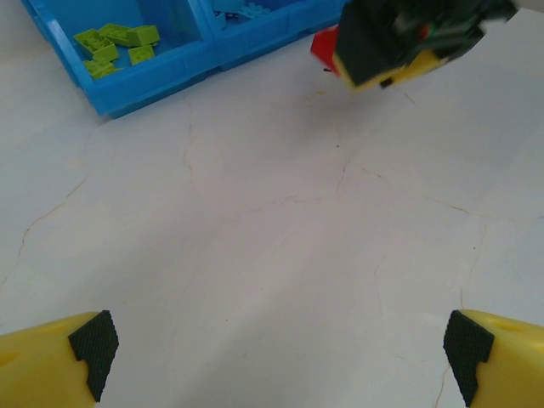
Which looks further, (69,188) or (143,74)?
(143,74)

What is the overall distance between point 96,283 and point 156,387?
3.89 inches

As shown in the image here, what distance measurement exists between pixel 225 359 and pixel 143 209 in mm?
157

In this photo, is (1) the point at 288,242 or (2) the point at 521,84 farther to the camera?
(2) the point at 521,84

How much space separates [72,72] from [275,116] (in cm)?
21.6

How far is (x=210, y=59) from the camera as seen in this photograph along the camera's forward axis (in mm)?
398

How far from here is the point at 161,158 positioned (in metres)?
0.350

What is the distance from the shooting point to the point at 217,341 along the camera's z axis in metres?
0.239

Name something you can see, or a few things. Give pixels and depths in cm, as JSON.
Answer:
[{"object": "red lego", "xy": [323, 47], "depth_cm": 29.9}]

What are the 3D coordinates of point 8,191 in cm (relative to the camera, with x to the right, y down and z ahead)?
(-26.5, -1.2, 33.1)

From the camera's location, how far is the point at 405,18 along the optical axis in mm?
197

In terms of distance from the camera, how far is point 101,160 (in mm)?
352

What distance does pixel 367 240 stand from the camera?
28.3 cm

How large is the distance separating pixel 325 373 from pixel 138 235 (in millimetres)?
190

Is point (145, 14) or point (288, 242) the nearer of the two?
point (288, 242)

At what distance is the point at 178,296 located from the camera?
10.23 inches

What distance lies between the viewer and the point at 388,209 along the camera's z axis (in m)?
0.300

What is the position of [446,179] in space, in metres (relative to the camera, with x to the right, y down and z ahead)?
(0.167, -0.023, 0.319)
